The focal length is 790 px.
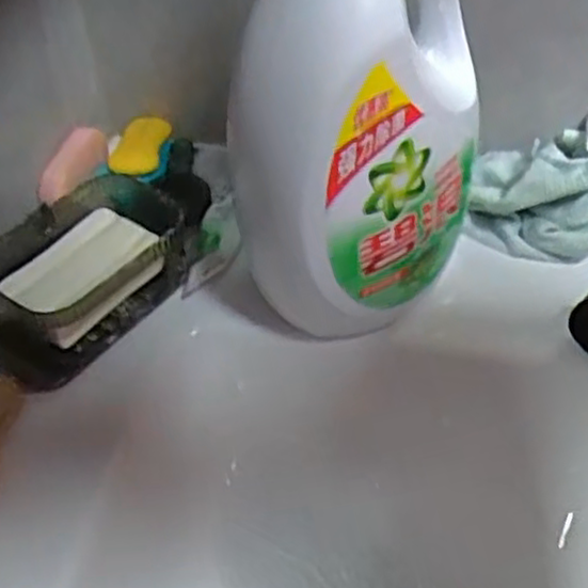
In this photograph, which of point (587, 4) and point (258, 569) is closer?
point (258, 569)

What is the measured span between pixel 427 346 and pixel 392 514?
120 mm

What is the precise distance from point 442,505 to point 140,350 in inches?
9.34

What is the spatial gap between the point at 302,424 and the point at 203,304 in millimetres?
112

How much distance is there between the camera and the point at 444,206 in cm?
51.6

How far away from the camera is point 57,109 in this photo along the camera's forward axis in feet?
2.333

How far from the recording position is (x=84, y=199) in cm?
58.1

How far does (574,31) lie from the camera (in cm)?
60.1

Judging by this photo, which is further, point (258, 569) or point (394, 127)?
point (258, 569)

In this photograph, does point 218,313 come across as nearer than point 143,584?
No

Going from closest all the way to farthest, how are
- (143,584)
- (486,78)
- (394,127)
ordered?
(394,127) → (143,584) → (486,78)

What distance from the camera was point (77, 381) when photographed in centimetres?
52.9

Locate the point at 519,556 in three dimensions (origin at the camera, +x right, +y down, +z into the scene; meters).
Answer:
(0.155, 0.181, 0.536)

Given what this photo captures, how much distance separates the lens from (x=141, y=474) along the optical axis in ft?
1.671

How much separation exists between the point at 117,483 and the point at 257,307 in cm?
15.7

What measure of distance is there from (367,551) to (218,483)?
11.4 centimetres

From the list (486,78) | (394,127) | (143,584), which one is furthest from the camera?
(486,78)

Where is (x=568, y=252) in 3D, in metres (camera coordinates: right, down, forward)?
(0.204, -0.031, 0.584)

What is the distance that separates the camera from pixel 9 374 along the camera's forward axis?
53.4 cm

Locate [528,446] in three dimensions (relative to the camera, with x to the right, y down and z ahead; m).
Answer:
(0.164, 0.106, 0.544)

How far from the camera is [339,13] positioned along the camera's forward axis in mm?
449

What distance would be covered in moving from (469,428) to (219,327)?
0.190m

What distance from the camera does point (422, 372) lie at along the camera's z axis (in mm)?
547
